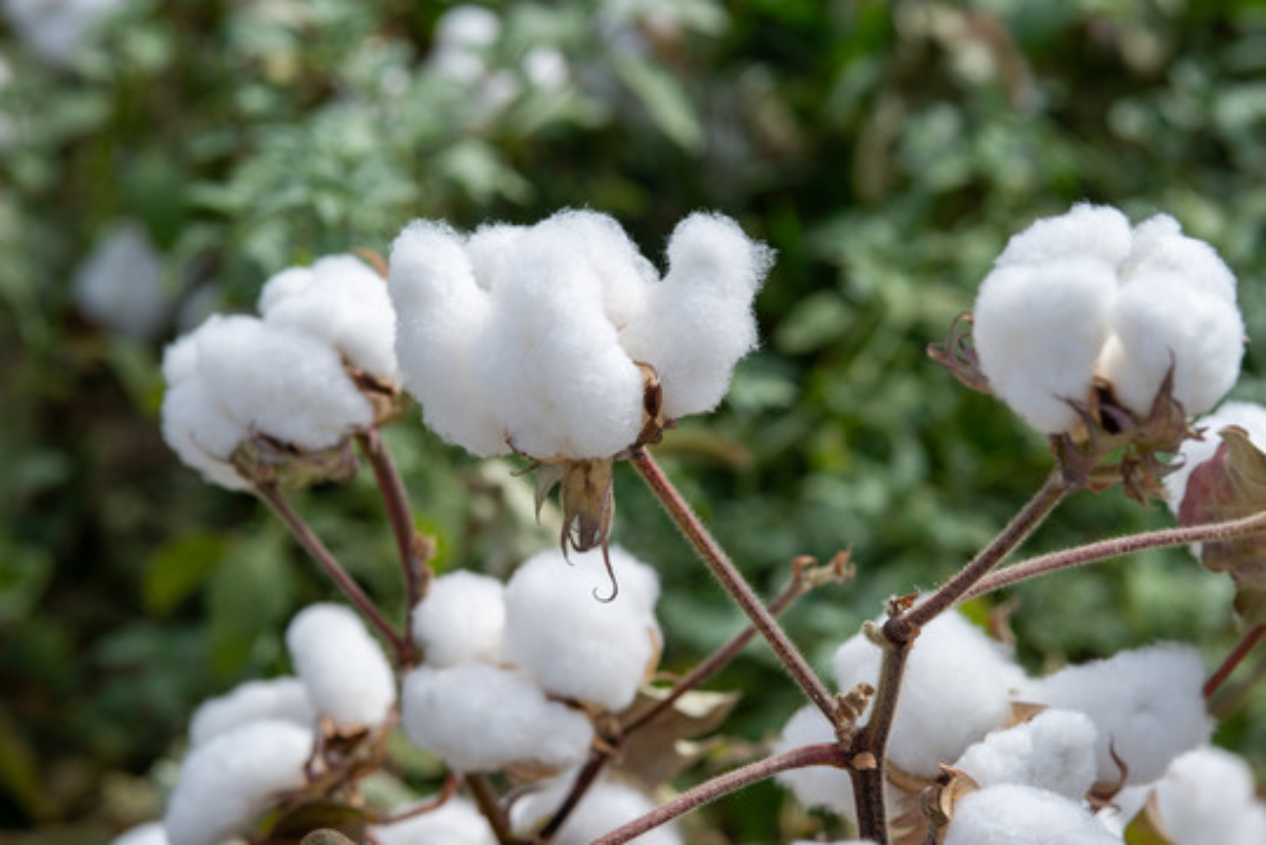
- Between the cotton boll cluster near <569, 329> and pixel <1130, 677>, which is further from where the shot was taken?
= pixel <1130, 677>
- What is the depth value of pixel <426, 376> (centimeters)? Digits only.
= 50.2
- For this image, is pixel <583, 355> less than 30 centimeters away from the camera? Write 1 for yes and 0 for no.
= 0
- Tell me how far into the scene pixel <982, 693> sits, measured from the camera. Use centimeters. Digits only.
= 54.5
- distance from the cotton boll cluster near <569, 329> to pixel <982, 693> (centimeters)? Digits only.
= 13.7
